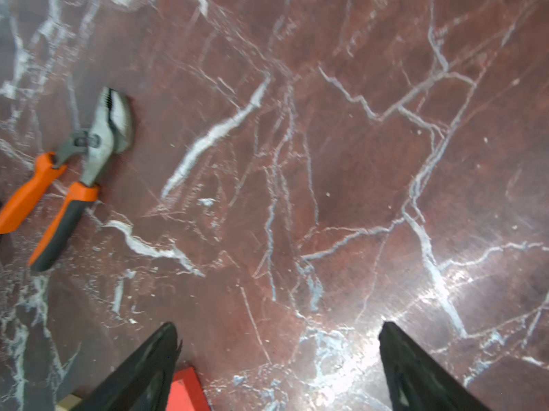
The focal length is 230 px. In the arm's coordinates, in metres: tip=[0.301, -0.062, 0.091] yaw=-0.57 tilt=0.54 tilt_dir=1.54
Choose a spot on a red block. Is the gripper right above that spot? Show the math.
Red block: pixel (191, 394)
Where the gripper would land: (310, 274)
Error right in the picture ≈ -0.097 m
Error up in the picture ≈ -0.101 m
Picture right, in the arm's axes = (cos(yaw), sin(yaw)) = (cos(-0.57), sin(-0.57)) = (0.842, -0.540)
Picture up, in the arm's axes = (-sin(yaw), cos(yaw)) = (0.540, 0.842)
Move = error right * picture right + error up * picture up = -0.097 * (0.842, -0.540) + (-0.101) * (0.540, 0.842) = (-0.136, -0.033) m
Goal = tip + move = (0.301, -0.062) + (-0.136, -0.033) = (0.165, -0.095) m
Length of the move = sqrt((-0.136)^2 + (-0.033)^2) = 0.140 m
Lined up (within 0.02 m)? 0.140 >= 0.02, so no
